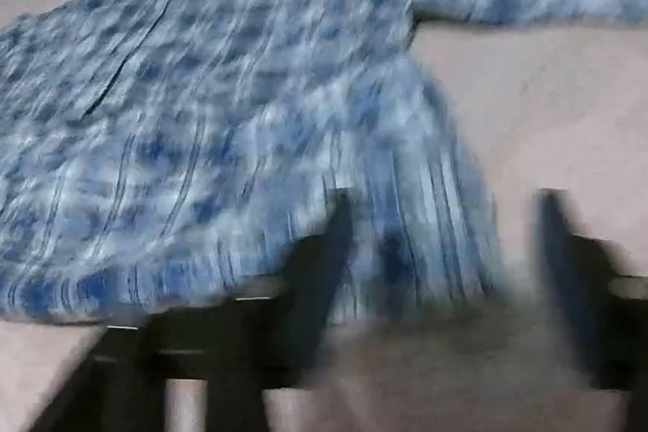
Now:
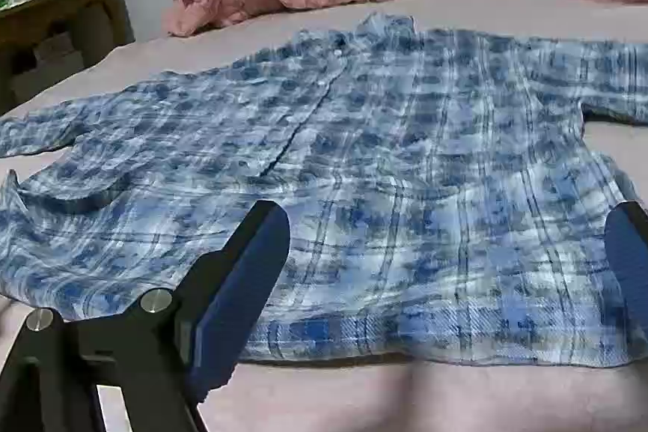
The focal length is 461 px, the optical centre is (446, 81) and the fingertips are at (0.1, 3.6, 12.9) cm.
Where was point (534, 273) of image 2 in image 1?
[304, 212]
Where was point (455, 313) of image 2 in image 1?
[217, 264]
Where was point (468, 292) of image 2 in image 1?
[231, 239]
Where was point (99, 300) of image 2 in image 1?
out of view
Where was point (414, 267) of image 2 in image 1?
[200, 206]
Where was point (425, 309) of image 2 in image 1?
[188, 261]
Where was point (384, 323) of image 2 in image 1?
[152, 279]
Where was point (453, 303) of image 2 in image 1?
[215, 253]
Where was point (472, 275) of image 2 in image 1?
[244, 217]
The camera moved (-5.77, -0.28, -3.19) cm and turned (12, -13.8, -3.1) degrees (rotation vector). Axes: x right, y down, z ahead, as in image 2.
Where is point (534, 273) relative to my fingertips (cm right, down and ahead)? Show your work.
In image 1: (304, 212)
Lens distortion: too large to triangulate
Estimated depth ≈ 20.0 cm
Right of the camera ≈ 4.1 cm
Down from the camera ≈ 9.0 cm
From the fingertips = (right, down, depth) − fingertips = (4.1, 9.0, 20.0) − (0.1, 3.6, 12.9) = (4.0, 5.4, 7.1) cm
Between the fingers? no
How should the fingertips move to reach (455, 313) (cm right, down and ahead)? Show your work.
In image 1: (217, 264)
Lens distortion: too large to triangulate
Estimated depth ≈ 17.7 cm
Right of the camera ≈ 0.4 cm
Down from the camera ≈ 9.8 cm
From the fingertips = (right, down, depth) − fingertips = (0.4, 9.8, 17.7) − (0.1, 3.6, 12.9) = (0.3, 6.2, 4.8) cm
Between the fingers? no
